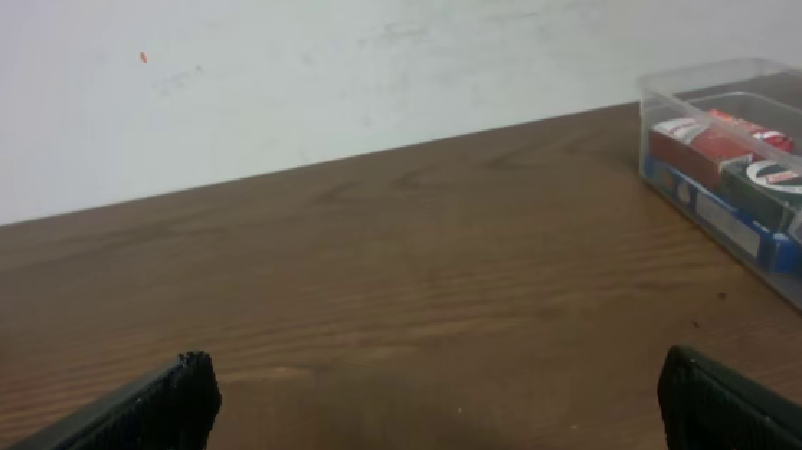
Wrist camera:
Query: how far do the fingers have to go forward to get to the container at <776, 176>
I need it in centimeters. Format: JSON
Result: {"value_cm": 24.7}
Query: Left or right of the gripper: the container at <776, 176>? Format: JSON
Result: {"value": "right"}
